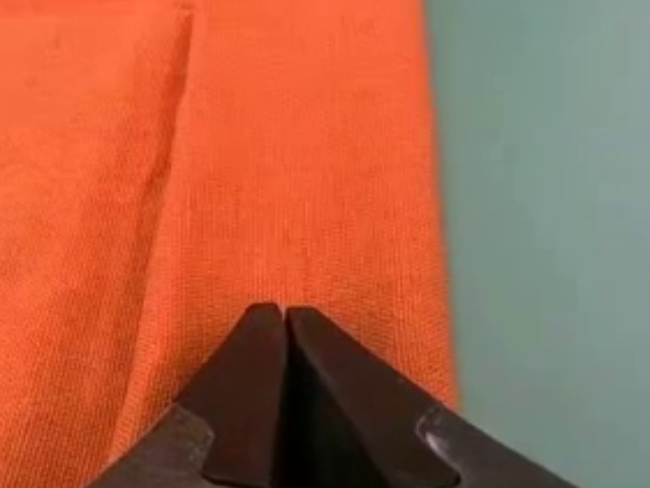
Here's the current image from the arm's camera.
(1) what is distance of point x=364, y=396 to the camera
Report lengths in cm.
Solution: 7.9 centimeters.
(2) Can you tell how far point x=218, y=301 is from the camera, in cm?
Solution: 11.9 centimeters.
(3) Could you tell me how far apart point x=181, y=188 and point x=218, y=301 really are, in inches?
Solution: 0.9 inches.
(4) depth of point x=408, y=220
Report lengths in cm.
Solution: 12.9 centimeters.
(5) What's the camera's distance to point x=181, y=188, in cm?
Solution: 13.0 centimeters.
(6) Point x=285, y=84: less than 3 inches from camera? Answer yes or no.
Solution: No.
